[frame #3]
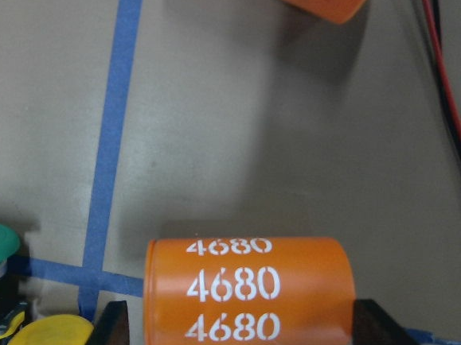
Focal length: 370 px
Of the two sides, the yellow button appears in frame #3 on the left.
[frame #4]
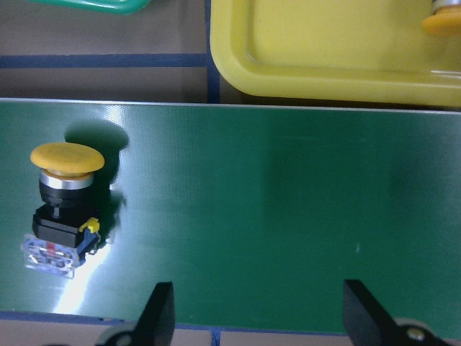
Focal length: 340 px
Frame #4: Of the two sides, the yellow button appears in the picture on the left.
